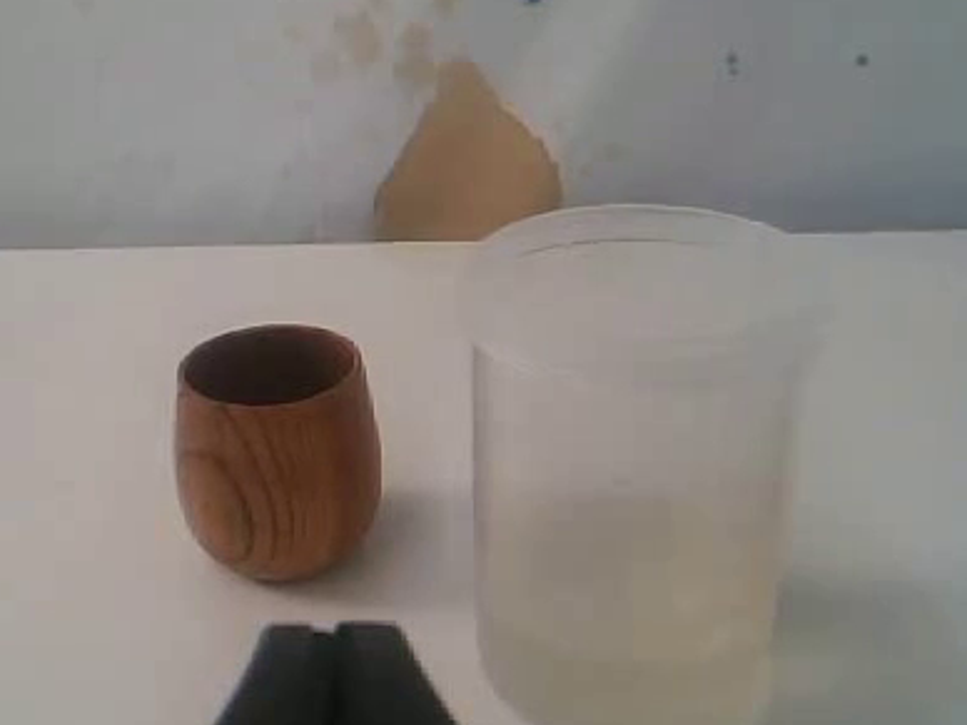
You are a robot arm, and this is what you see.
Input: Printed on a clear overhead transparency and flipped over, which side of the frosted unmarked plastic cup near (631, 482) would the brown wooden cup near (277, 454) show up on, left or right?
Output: right
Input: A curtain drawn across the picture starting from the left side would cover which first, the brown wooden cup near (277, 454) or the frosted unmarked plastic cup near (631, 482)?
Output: the brown wooden cup
